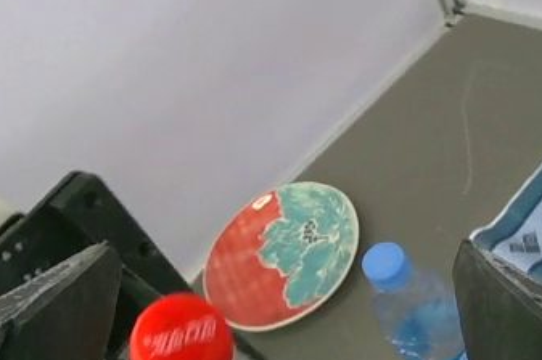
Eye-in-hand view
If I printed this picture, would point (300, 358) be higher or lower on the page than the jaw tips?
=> lower
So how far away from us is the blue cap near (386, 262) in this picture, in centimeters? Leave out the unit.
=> 45
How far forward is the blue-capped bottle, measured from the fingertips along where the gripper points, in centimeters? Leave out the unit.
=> 15
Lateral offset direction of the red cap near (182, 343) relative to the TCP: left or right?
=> left
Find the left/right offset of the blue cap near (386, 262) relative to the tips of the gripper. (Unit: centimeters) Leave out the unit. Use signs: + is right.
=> 7
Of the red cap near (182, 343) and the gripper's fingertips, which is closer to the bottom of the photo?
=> the red cap near (182, 343)
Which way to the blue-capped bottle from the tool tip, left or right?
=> right
